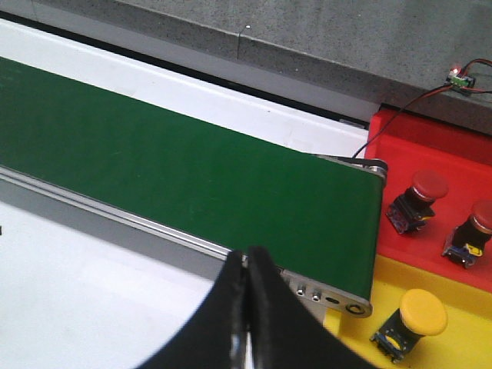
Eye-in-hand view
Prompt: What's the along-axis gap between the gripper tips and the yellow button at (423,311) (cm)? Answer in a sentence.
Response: Depth-wise, along the approach, the yellow button at (423,311) lies in front of the fingers by 15.3 cm.

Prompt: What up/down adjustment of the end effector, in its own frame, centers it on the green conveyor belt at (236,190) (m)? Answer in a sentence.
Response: The up/down move of the end effector in its own frame that lines it up with the green conveyor belt at (236,190) is 0.077 m down.

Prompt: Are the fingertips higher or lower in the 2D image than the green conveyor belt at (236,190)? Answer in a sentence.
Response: The fingertips are lower in the 2D image.

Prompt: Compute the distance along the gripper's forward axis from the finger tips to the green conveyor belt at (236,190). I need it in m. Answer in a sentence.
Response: The approach depth from the fingertips to the green conveyor belt at (236,190) is about 0.254 m.

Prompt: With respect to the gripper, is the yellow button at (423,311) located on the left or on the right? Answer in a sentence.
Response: Measured against the claw, the yellow button at (423,311) lies right.

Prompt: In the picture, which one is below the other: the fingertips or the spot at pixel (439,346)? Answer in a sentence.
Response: In the picture, the spot at pixel (439,346) is below the fingertips.

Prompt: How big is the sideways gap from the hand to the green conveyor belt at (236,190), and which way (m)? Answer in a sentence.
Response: Measured sideways from the fingers, the position of the green conveyor belt at (236,190) is 0.012 m to the left.

